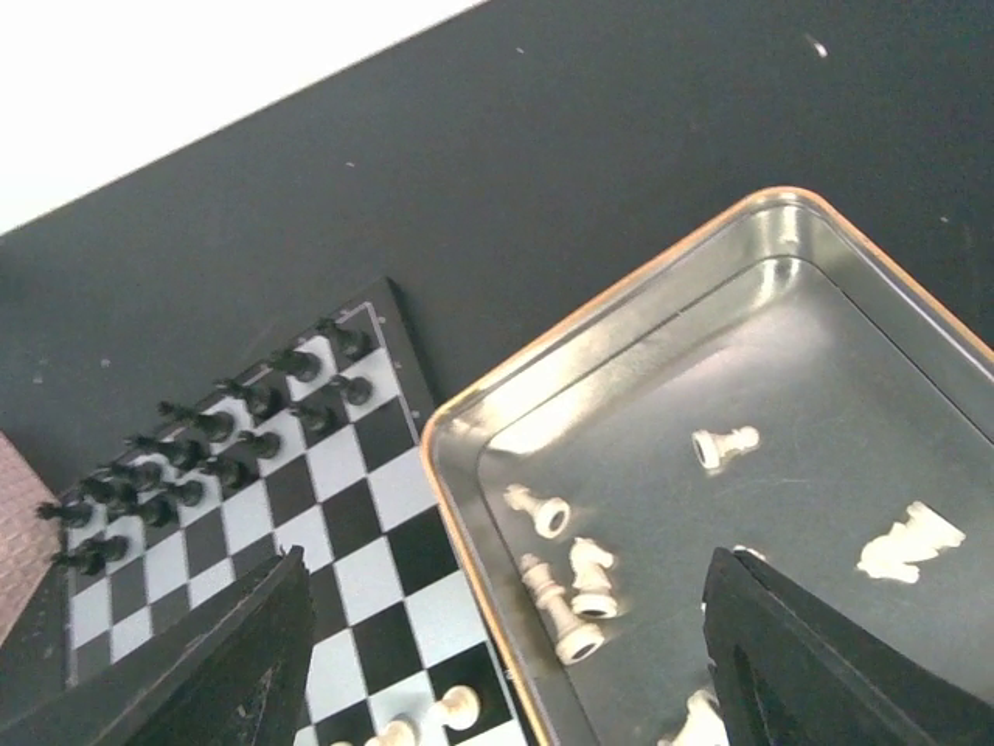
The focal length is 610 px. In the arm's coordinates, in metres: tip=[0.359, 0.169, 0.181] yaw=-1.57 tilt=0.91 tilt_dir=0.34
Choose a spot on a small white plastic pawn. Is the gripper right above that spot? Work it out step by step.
Small white plastic pawn: pixel (712, 446)
Going straight down, the gripper lands at: (675, 607)
Error right in the picture ≈ 0.021 m
Error up in the picture ≈ 0.062 m
Picture right, in the arm's axes = (cos(yaw), sin(yaw)) = (cos(-1.57), sin(-1.57)) = (0.001, -1.000)
Picture up, in the arm's axes = (-sin(yaw), cos(yaw)) = (1.000, 0.001)
Move = error right × picture right + error up × picture up = 0.021 × (0.001, -1.000) + 0.062 × (1.000, 0.001) = (0.062, -0.021) m
Goal = tip + move = (0.359, 0.169) + (0.062, -0.021) = (0.421, 0.148) m
Distance to move = √(0.062² + (-0.021)²) = 0.065 m
Lined up (within 0.02 m)? 0.065 ≥ 0.02, so no
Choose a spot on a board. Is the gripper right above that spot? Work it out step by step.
Board: pixel (344, 493)
Going straight down, the gripper lands at: (675, 607)
Error right in the picture ≈ -0.157 m
Error up in the picture ≈ 0.054 m
Picture right, in the arm's axes = (cos(yaw), sin(yaw)) = (cos(-1.57), sin(-1.57)) = (0.001, -1.000)
Picture up, in the arm's axes = (-sin(yaw), cos(yaw)) = (1.000, 0.001)
Move = error right × picture right + error up × picture up = -0.157 × (0.001, -1.000) + 0.054 × (1.000, 0.001) = (0.054, 0.157) m
Goal = tip + move = (0.359, 0.169) + (0.054, 0.157) = (0.413, 0.326) m
Distance to move = √(0.054² + 0.157²) = 0.166 m
Lined up (within 0.02 m)? 0.166 ≥ 0.02, so no
